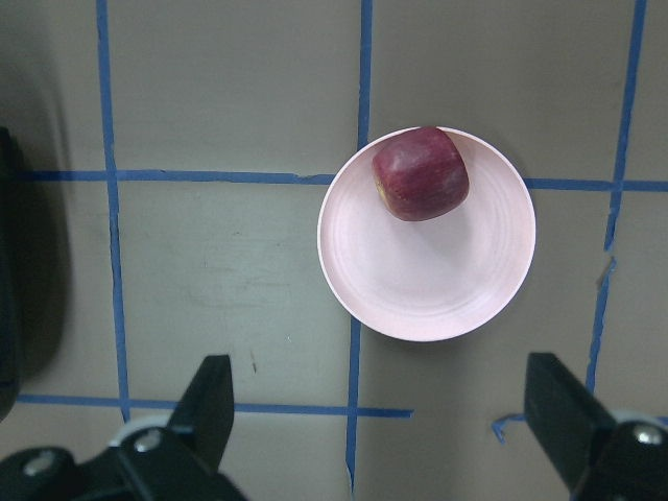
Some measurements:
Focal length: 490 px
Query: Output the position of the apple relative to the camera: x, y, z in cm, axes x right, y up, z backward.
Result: [6.1, 5.5, -38.3]
